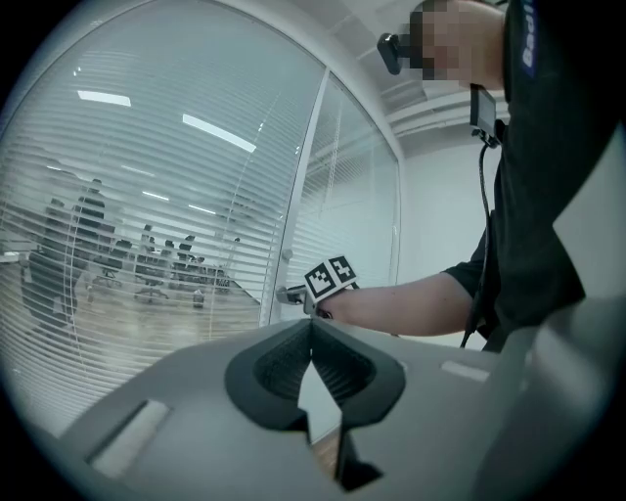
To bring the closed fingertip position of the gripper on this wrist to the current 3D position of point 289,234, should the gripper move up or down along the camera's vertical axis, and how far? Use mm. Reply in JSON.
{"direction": "up", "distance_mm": 96}

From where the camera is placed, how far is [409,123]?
0.874 m

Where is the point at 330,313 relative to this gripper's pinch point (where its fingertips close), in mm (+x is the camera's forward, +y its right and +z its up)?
(164, 25, -74)

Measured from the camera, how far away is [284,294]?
0.378 metres

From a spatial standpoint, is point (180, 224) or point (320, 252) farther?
point (320, 252)

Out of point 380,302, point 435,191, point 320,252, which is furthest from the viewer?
point 435,191

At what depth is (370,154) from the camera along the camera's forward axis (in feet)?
2.424

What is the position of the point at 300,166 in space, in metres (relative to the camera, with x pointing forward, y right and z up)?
(0.446, -0.040, 0.269)

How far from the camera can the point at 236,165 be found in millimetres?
335

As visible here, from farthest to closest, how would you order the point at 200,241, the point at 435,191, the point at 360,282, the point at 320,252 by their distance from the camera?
the point at 435,191 → the point at 360,282 → the point at 320,252 → the point at 200,241

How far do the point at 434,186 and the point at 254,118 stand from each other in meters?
1.228

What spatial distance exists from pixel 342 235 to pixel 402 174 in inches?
36.07

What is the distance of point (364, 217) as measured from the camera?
684mm

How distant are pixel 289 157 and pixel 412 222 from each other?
97.0 centimetres

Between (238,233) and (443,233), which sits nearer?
(238,233)

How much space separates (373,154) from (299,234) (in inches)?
28.50

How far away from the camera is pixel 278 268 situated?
1.347 feet

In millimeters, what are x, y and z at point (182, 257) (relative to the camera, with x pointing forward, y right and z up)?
(270, -296, -21)

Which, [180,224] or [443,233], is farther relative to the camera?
[443,233]

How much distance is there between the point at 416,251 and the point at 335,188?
0.749 metres

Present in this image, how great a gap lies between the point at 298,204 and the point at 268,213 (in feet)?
0.325

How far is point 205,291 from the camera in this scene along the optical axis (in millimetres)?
305

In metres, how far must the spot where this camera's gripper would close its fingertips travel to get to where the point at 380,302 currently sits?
0.163

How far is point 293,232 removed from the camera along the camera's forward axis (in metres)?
0.437

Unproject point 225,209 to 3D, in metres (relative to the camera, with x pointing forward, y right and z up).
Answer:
(0.331, -0.219, 0.097)

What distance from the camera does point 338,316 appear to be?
26.1 centimetres

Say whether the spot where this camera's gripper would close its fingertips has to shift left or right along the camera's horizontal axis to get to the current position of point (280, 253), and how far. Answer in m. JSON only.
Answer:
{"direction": "left", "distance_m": 0.102}
